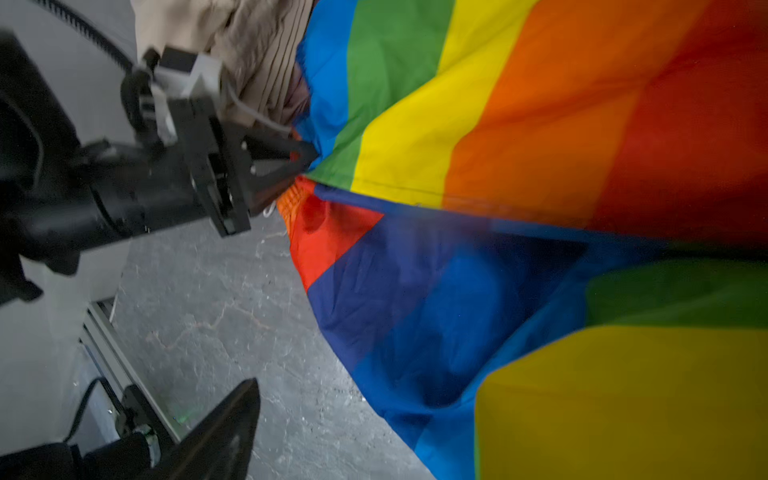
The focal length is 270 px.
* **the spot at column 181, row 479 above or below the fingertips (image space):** Below.
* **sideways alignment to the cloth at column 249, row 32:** Left by 4 inches.
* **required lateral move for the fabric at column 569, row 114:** Right.
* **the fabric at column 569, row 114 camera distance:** 5 inches.
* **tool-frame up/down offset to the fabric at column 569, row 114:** Up by 3 inches.
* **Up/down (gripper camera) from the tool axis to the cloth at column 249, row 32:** Up.
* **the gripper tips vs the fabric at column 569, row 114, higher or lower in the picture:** Lower.
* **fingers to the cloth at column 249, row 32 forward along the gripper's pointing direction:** 10 inches.
